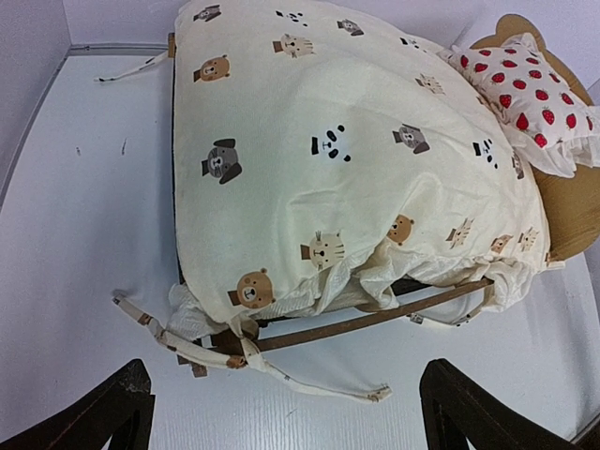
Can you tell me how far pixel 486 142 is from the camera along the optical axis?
240 millimetres

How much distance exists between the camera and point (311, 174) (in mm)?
212

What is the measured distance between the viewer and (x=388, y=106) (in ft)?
0.74

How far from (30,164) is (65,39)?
26.7 cm

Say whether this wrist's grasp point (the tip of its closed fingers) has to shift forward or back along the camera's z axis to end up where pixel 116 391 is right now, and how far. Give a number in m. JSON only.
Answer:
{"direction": "back", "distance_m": 0.020}

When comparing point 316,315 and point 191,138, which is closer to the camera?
point 191,138

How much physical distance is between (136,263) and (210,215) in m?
0.17

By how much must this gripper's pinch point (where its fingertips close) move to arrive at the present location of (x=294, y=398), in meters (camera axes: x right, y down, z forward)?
(0.004, 0.131, 0.199)

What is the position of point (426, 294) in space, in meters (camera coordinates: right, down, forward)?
(0.131, 0.073, 0.285)

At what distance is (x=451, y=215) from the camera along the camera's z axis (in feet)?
0.76

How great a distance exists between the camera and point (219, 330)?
0.670 ft

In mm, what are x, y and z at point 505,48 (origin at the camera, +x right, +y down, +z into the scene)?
(282, -225, 310)

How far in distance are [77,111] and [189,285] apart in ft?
1.15

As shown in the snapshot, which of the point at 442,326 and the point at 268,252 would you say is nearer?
the point at 268,252

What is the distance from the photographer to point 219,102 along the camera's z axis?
21.0cm

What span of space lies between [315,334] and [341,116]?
0.16 metres

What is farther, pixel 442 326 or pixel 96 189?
pixel 442 326

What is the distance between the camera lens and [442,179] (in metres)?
0.22

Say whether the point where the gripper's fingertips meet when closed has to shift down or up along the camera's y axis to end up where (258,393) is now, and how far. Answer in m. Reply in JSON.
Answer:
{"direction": "down", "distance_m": 0.121}

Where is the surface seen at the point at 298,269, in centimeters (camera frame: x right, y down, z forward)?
(0.5, 3.4, 21.6)

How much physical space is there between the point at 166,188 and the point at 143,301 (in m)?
0.13

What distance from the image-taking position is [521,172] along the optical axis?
263 mm

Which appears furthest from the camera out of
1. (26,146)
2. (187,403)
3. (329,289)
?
(26,146)

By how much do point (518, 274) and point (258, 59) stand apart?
34.8 centimetres

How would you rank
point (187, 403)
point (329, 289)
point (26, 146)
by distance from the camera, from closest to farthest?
point (329, 289) < point (187, 403) < point (26, 146)

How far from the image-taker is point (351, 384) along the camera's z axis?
0.31 metres

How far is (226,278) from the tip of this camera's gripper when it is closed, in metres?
0.11
